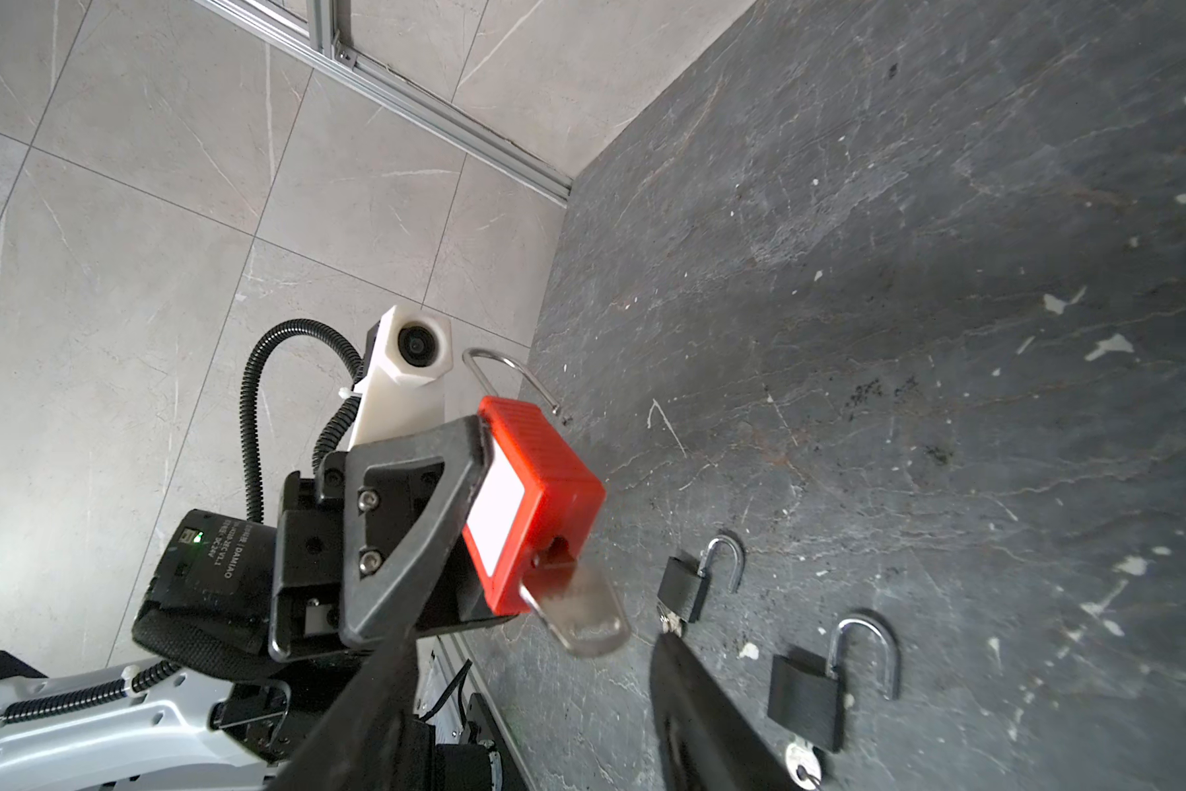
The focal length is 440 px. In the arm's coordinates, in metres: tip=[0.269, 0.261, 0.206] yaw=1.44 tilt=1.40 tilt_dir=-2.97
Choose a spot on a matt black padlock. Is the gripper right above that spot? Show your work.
Matt black padlock: pixel (806, 695)
Going straight down, the gripper lands at: (987, 727)
Gap right in the picture ≈ -0.060 m
Gap up in the picture ≈ 0.018 m
Picture right, in the arm's axes = (cos(yaw), sin(yaw)) = (cos(1.44), sin(1.44)) = (0.130, 0.991)
Picture up, in the arm's axes = (-sin(yaw), cos(yaw)) = (-0.991, 0.130)
Move = gap right × picture right + gap up × picture up = -0.060 × (0.130, 0.991) + 0.018 × (-0.991, 0.130) = (-0.026, -0.057) m
New position = tip + move = (0.269, 0.261) + (-0.026, -0.057) = (0.243, 0.204) m
Distance to move = √((-0.026)² + (-0.057)²) = 0.063 m
Lined up (within 0.02 m)? 0.063 ≥ 0.02, so no
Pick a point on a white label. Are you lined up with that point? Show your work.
White label: pixel (498, 502)
Going straight down, the gripper lands at: (987, 727)
Gap right in the picture ≈ -0.005 m
Gap up in the picture ≈ 0.034 m
Picture right, in the arm's axes = (cos(yaw), sin(yaw)) = (cos(1.44), sin(1.44)) = (0.130, 0.991)
Picture up, in the arm's axes = (-sin(yaw), cos(yaw)) = (-0.991, 0.130)
Move = gap right × picture right + gap up × picture up = -0.005 × (0.130, 0.991) + 0.034 × (-0.991, 0.130) = (-0.034, -0.001) m
New position = tip + move = (0.269, 0.261) + (-0.034, -0.001) = (0.235, 0.260) m
Distance to move = √((-0.034)² + (-0.001)²) = 0.034 m
Lined up (within 0.02 m)? 0.034 ≥ 0.02, so no
